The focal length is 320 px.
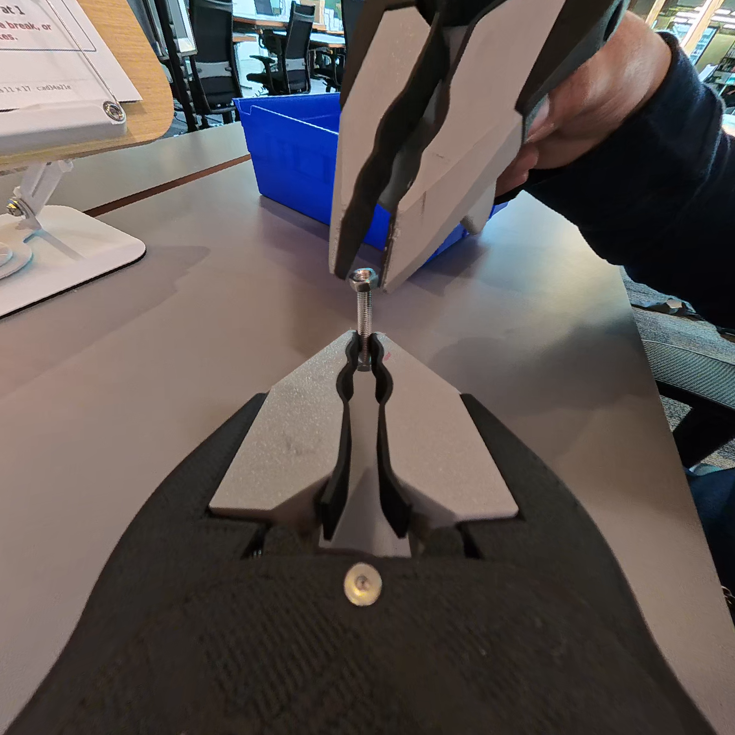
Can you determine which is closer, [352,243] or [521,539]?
[521,539]

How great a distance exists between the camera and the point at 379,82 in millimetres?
115

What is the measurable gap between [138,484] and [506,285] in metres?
0.357

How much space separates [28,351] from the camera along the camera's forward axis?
0.219m

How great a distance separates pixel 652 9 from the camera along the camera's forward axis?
4703 millimetres

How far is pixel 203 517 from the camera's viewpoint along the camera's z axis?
0.063 meters

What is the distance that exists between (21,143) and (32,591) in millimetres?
243

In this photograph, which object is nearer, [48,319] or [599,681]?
[599,681]

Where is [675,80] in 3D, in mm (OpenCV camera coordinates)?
(148, -139, 152)

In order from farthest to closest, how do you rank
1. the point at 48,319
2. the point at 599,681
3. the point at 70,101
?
1. the point at 48,319
2. the point at 70,101
3. the point at 599,681

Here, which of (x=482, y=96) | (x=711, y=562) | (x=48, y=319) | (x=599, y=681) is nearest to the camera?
(x=599, y=681)

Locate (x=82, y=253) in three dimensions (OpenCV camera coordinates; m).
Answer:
(-0.269, -0.108, 0.297)

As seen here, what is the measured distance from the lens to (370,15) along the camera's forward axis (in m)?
0.123

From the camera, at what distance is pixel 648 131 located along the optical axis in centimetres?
16.2

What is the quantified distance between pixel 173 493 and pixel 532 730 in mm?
69

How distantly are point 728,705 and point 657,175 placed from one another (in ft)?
0.833

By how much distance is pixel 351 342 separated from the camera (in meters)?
0.122

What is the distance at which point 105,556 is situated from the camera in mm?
146

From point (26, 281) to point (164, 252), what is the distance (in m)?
0.106

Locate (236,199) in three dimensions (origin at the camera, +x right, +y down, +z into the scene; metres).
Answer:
(-0.175, -0.225, 0.420)

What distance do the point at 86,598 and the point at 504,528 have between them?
0.177 metres

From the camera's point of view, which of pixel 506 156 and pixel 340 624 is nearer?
pixel 340 624

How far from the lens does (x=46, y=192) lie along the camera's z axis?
272 millimetres
